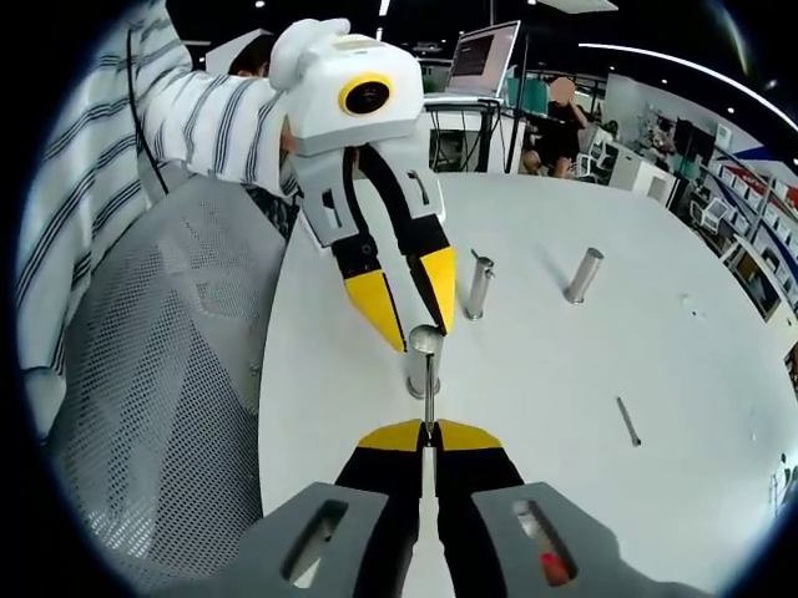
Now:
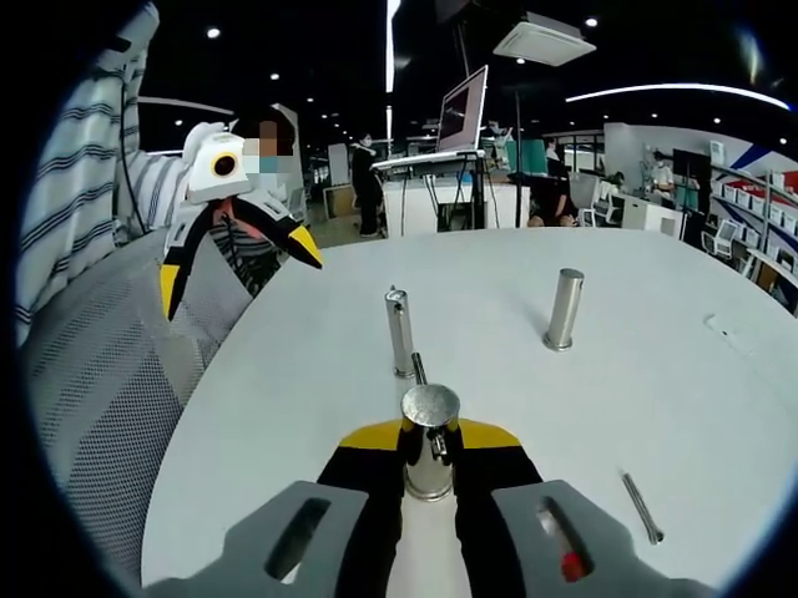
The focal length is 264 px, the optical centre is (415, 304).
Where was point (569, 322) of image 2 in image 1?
[585, 285]
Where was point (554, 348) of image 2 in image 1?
[571, 301]
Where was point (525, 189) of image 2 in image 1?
[521, 125]
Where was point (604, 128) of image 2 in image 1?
[607, 78]
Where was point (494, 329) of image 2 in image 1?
[528, 281]
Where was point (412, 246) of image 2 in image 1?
hidden
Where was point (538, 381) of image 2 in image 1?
[563, 327]
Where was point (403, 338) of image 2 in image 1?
[482, 293]
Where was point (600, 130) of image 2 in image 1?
[603, 78]
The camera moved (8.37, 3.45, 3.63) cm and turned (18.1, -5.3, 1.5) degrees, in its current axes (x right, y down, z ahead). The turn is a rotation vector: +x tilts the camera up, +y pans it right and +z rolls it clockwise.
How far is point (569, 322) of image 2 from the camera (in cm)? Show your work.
Same point in image 1: (585, 285)
Lens distortion: too large to triangulate
Depth ~ 18.0 cm
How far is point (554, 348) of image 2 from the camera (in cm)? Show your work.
Same point in image 1: (571, 301)
Lens distortion: too large to triangulate
Depth ~ 19.2 cm
